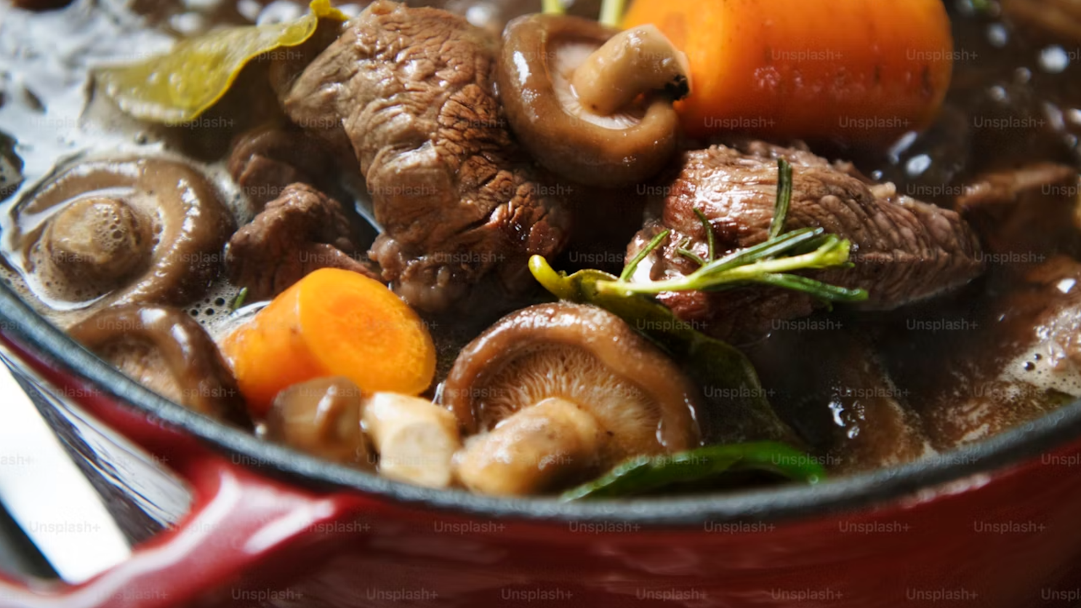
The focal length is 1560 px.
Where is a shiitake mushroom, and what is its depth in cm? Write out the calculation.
Location: (562, 400)
Edges: (441, 402), (692, 386)
Span in pixels = sqrt((692 - 441)^2 + (402 - 386)^2) = 252 px
Real span: about 4.0 cm
Distance from the camera = focal length * real span / span in pixels = 1560 * 4.0 / 252 = 24.8 cm
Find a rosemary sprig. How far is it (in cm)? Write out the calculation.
Location: (754, 258)
Edges: (598, 285), (851, 247)
Span in pixels = sqrt((851 - 598)^2 + (285 - 247)^2) = 256 px
Real span: about 4.1 cm
Distance from the camera = focal length * real span / span in pixels = 1560 * 4.1 / 256 = 25.0 cm
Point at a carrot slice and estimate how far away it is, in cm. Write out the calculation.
Location: (801, 47)
Edges: (626, 17), (949, 71)
Span in pixels = sqrt((949 - 626)^2 + (71 - 17)^2) = 327 px
Real span: about 6.3 cm
Distance from the camera = focal length * real span / span in pixels = 1560 * 6.3 / 327 = 30.1 cm
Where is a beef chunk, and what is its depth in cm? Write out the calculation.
Location: (817, 200)
Edges: (647, 227), (976, 246)
Span in pixels = sqrt((976 - 647)^2 + (246 - 227)^2) = 330 px
Real span: about 5.7 cm
Distance from the camera = focal length * real span / span in pixels = 1560 * 5.7 / 330 = 26.9 cm
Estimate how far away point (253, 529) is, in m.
0.204
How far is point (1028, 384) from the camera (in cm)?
27.5
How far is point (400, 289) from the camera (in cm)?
27.4
